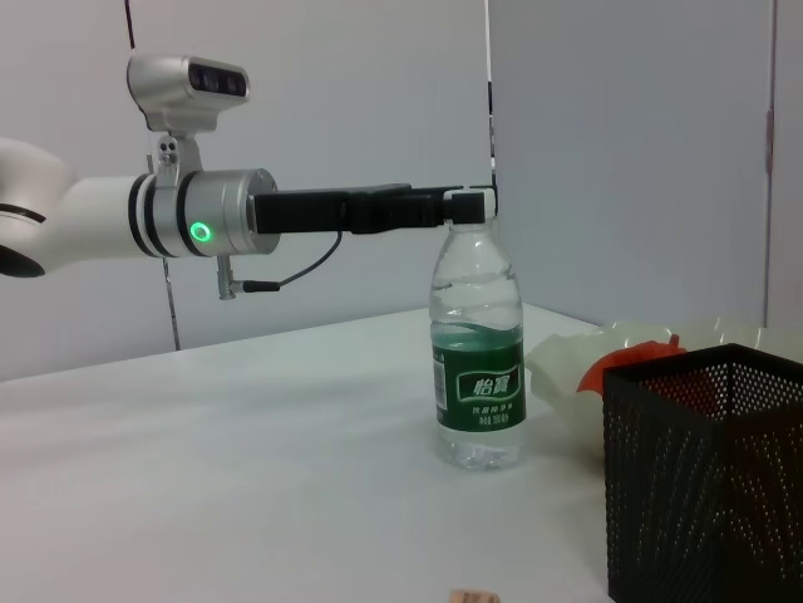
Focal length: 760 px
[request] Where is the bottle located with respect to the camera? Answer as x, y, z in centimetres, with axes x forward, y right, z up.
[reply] (46.5, 4.0, 0.3)
